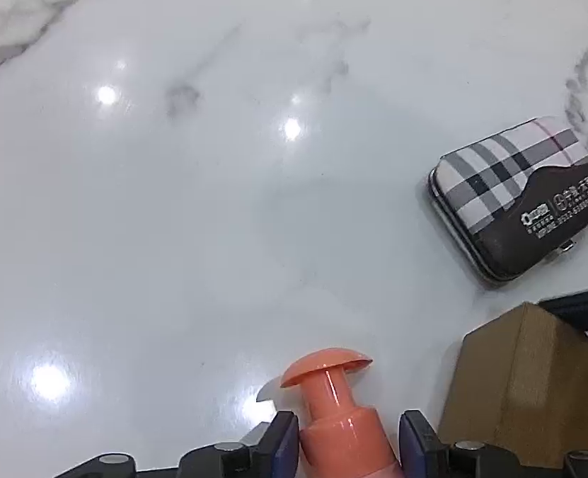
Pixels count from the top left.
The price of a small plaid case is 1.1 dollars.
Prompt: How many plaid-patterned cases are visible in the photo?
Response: One case

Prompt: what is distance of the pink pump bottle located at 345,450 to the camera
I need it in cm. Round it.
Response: Close to 14 cm.

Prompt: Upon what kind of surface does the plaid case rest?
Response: The plaid case rests on a white surface with grey marbling.

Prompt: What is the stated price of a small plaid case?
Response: The stated price of a small plaid case is 1.1 dollars.

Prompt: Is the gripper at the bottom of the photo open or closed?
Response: The gripper is open, with its fingers spread on either side of an orange-pink object.

